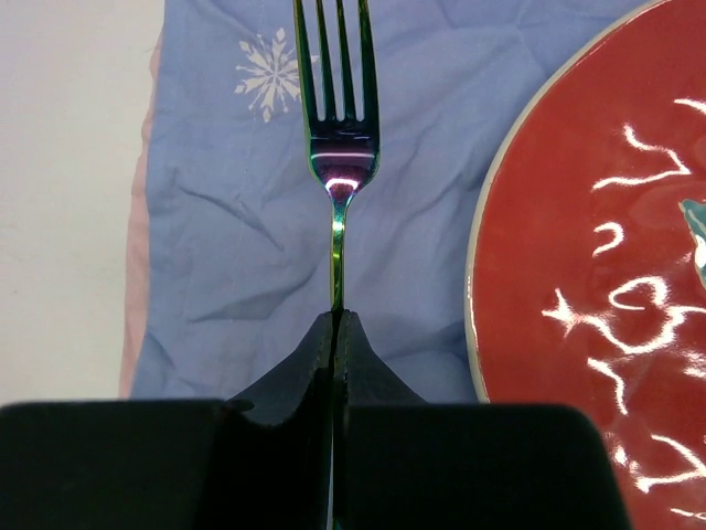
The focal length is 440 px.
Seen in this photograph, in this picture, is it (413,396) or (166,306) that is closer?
(413,396)

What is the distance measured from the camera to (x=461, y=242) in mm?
171

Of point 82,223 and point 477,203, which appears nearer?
point 477,203

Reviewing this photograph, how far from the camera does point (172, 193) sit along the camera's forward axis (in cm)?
21.4

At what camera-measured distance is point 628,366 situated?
14.8cm

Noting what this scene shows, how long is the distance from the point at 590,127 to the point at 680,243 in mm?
50

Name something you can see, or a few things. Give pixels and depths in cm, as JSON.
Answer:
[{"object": "shiny iridescent fork", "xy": [335, 144], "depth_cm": 14.1}, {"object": "blue snowflake placemat", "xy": [243, 244], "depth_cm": 20.1}]

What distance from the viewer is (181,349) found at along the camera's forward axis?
0.206 m

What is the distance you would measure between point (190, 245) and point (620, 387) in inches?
7.39

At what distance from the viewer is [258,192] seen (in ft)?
0.656

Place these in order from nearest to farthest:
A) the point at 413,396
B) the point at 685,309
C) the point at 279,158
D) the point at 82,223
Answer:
the point at 413,396
the point at 685,309
the point at 279,158
the point at 82,223

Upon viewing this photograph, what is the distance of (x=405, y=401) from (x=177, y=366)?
16.2 centimetres

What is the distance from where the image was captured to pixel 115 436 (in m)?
0.033

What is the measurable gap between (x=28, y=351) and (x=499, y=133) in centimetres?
26.4

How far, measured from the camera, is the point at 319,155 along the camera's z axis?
0.141 m

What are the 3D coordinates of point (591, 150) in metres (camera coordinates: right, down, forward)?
(0.083, -0.041, 0.152)

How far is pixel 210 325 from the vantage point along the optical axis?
0.665ft

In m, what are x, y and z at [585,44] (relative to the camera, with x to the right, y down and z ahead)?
(0.086, -0.084, 0.161)
